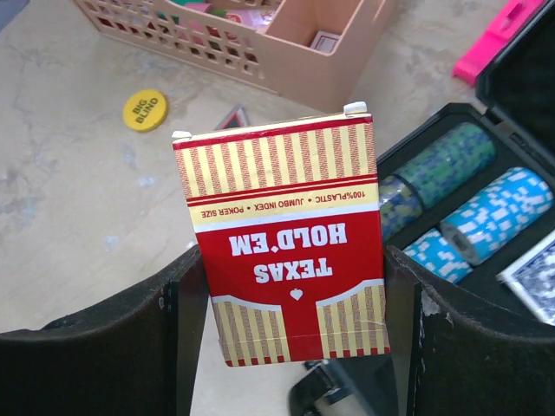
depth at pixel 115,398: 2.7 inches
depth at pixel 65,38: 19.1 inches
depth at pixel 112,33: 17.9 inches
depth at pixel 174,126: 16.1 inches
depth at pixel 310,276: 5.2 inches
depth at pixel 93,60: 18.3 inches
